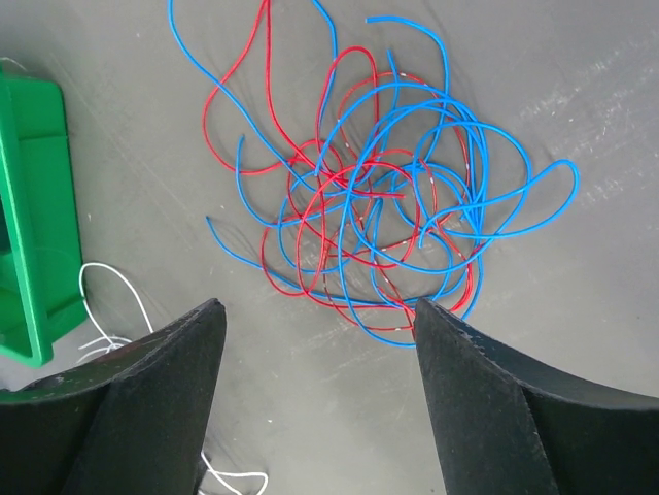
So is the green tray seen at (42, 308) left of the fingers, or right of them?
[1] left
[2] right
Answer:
1
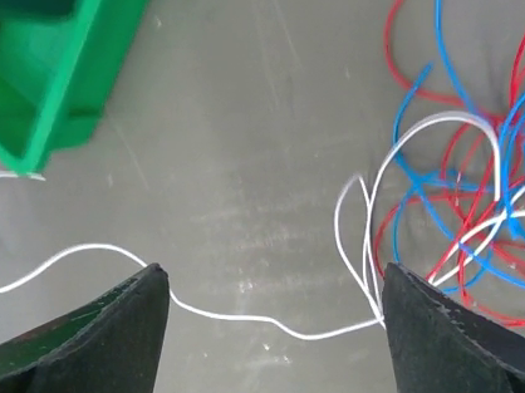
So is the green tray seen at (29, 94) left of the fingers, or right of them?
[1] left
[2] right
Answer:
1
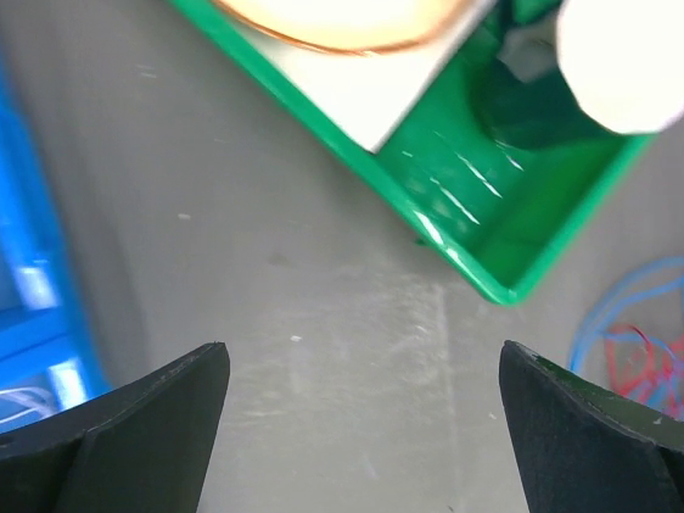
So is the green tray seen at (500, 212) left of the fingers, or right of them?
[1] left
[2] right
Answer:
2
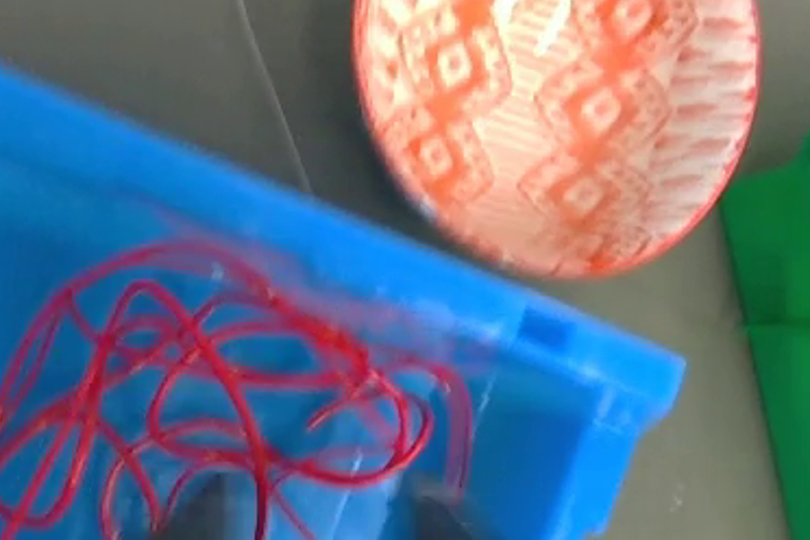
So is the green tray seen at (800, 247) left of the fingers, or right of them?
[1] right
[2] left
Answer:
1
